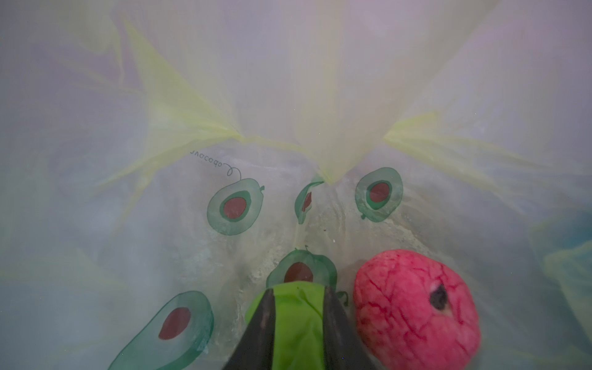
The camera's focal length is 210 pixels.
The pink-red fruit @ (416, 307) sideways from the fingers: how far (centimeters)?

6.9 centimeters right

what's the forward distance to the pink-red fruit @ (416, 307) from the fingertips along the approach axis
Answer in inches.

0.5 inches

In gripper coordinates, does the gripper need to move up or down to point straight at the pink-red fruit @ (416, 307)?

down

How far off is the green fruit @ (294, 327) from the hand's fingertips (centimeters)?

1.0 centimeters

